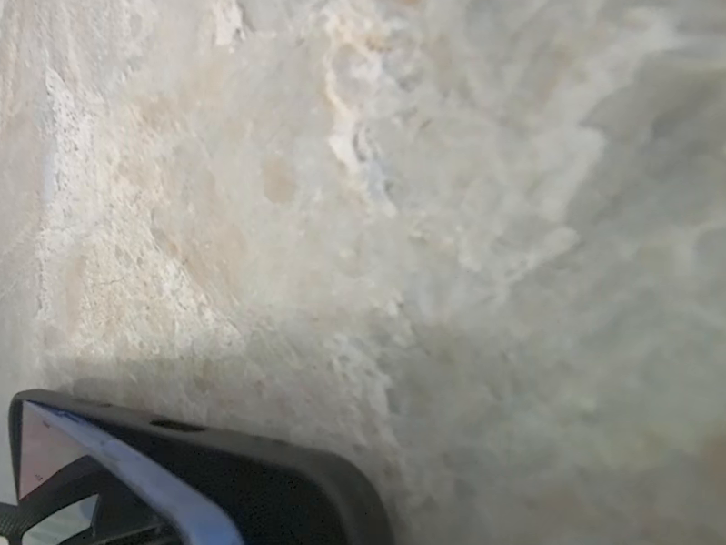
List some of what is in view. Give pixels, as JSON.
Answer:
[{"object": "black phone case", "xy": [313, 524]}]

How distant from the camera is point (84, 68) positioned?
0.16 m

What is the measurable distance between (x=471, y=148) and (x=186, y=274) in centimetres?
7.0

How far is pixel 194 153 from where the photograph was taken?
0.13 meters

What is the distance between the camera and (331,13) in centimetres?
10.5

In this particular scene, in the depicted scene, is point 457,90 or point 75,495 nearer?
point 457,90

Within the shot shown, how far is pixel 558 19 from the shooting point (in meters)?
0.09

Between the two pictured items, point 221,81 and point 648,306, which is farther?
point 221,81

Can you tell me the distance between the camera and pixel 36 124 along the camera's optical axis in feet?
0.58

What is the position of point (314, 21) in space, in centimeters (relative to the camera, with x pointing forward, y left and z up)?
(10.7, 0.9, 3.9)

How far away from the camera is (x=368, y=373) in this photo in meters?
0.10

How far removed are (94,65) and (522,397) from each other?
0.13 metres

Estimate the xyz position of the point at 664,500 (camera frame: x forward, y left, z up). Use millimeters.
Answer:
(80, -33, -25)

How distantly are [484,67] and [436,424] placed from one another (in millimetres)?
48

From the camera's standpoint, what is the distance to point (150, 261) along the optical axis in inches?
5.60

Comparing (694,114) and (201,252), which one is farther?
(201,252)

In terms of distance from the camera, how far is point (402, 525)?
102 millimetres

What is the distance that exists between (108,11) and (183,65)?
0.04m
